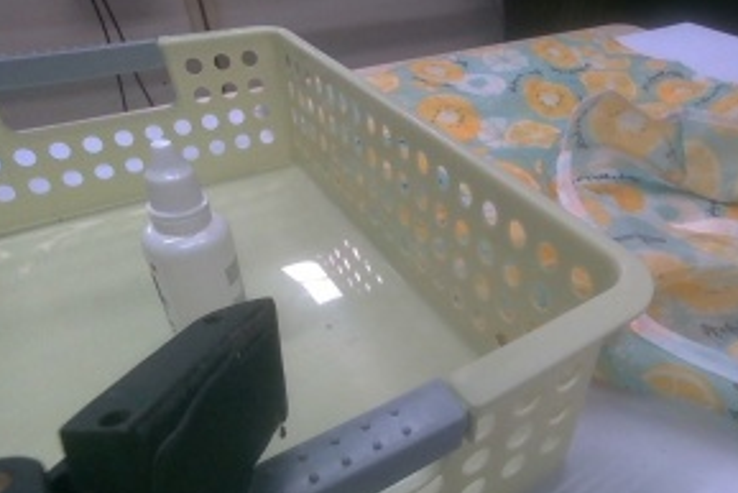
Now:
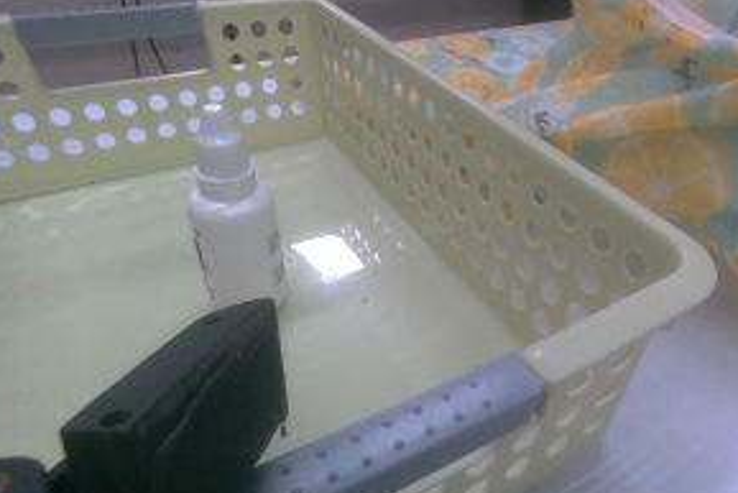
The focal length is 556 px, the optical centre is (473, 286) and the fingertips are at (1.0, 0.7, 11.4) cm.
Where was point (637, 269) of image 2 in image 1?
[581, 284]
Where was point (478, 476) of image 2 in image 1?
out of view
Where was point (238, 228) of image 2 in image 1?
[194, 261]
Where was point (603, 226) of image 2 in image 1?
[549, 242]
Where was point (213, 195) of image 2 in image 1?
[167, 229]
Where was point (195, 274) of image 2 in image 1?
[157, 308]
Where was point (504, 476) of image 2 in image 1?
out of view
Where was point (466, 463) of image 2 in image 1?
[409, 490]
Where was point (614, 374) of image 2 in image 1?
[564, 391]
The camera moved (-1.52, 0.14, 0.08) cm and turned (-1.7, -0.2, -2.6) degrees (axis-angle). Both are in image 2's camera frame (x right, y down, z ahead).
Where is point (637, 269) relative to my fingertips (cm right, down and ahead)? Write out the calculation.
In image 1: (581, 284)
Lens distortion: small
With the camera's turn undone = (581, 284) rotated by (1.7, 0.2, 2.6) degrees = (583, 272)
Parallax in x = 583 - 637 = -54 px
Pixels from centre = 583 - 473 = 110 px
Depth = (focal length × move right - pixels from centre × move ahead) / parallax = (556 × (-1.52) - 110 × 0.08) / (-54) = (-845.12 - 8.8) / (-54) = -853.92 / (-54) = 15.8 cm
Right of the camera = (x - centre x) × depth / focal length = (637 - 473) × 15.8 / 556 = 4.7 cm
Down from the camera = (y - centre y) × depth / focal length = (269 - 286) × 15.8 / 556 = -0.5 cm
Offset = (right, down, depth) - fingertips = (4.7, -0.5, 15.8) - (1.0, 0.7, 11.4) = (3.7, -1.2, 4.4) cm
Between the fingers? no
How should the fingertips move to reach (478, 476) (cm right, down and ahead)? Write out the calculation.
In image 1: out of view, so can't triangulate
Estimated depth ≈ 14.9 cm
Right of the camera = (x - centre x) × depth / focal length = (478 - 473) × 14.9 / 556 = 0.1 cm
Down from the camera = (y - centre y) × depth / focal length = (476 - 286) × 14.9 / 556 = 5.1 cm
Offset = (right, down, depth) - fingertips = (0.1, 5.1, 14.9) - (1.0, 0.7, 11.4) = (-0.9, 4.4, 3.5) cm
Between the fingers? no
